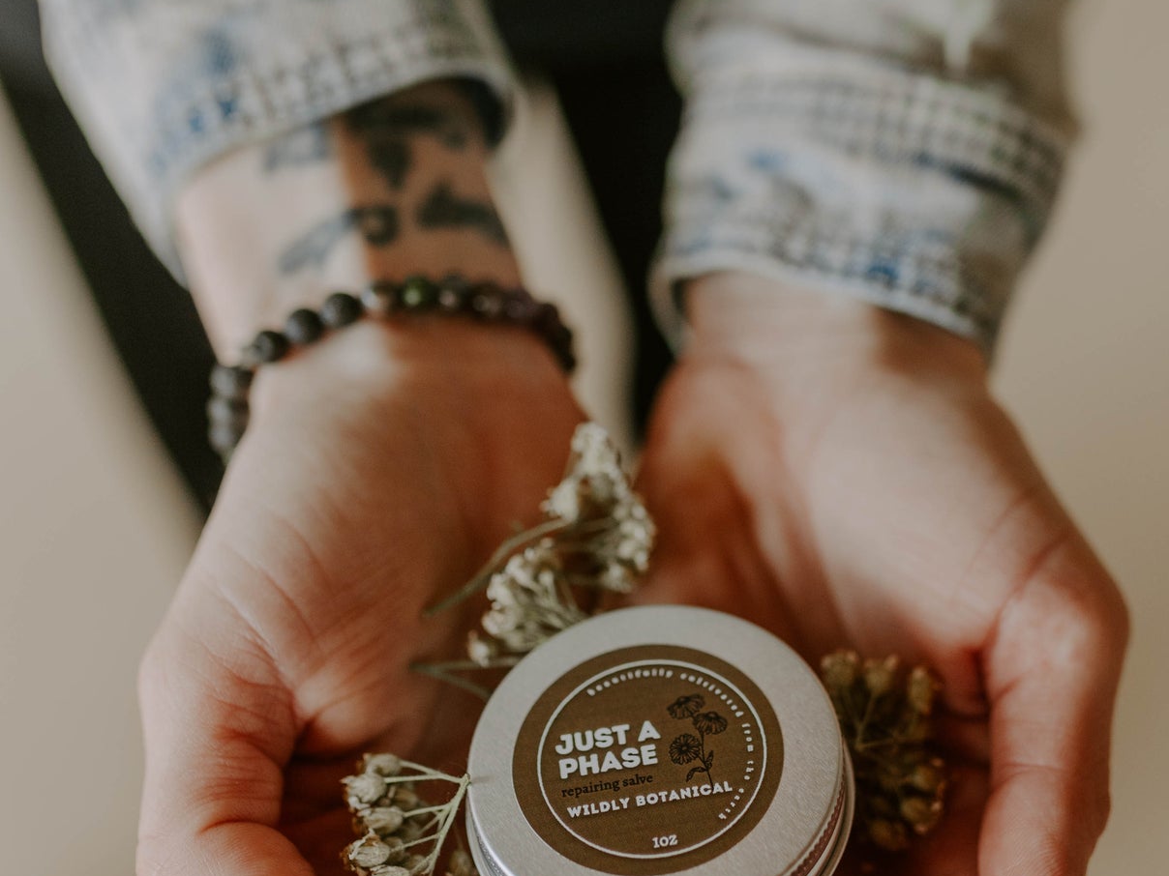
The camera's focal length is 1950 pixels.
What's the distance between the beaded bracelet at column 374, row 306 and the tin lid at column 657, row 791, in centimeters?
10.8

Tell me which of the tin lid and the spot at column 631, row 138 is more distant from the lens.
spot at column 631, row 138

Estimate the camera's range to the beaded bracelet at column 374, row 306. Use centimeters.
36.3

